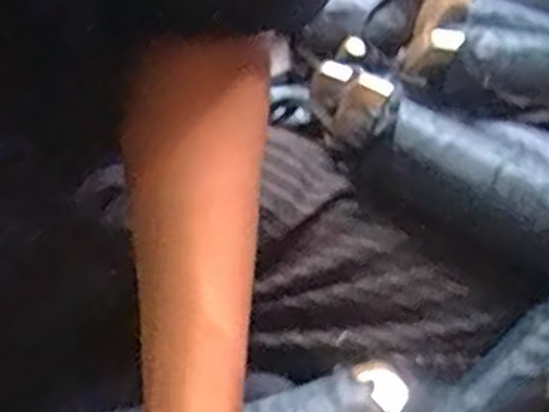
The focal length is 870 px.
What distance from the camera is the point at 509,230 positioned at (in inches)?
20.56

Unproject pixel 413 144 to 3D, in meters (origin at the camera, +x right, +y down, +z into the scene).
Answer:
(0.084, -0.037, 0.536)

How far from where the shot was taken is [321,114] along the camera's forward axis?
0.579 meters

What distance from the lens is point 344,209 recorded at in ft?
1.784

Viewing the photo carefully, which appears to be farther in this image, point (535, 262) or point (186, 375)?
point (535, 262)

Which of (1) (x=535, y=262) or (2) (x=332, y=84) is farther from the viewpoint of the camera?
(2) (x=332, y=84)

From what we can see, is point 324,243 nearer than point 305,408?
No

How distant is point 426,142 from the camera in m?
0.534

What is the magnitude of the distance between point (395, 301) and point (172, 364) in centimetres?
23.2

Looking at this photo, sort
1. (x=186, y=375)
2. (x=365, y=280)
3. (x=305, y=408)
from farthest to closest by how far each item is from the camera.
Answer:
(x=365, y=280), (x=305, y=408), (x=186, y=375)

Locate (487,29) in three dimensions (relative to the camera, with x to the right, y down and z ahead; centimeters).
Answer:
(13.7, -11.4, 57.0)

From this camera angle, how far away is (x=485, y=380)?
50.7cm

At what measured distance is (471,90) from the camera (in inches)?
22.11

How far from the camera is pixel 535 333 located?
509 millimetres

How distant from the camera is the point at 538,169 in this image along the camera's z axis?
0.533 metres

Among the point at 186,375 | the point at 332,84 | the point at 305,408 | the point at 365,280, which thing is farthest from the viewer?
the point at 332,84

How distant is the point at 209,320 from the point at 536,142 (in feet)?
1.002

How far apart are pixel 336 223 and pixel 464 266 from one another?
0.269ft

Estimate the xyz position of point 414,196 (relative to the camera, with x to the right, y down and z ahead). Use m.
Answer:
(0.087, -0.006, 0.544)

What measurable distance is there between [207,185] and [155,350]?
68 mm

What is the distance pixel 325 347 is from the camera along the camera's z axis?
0.542m
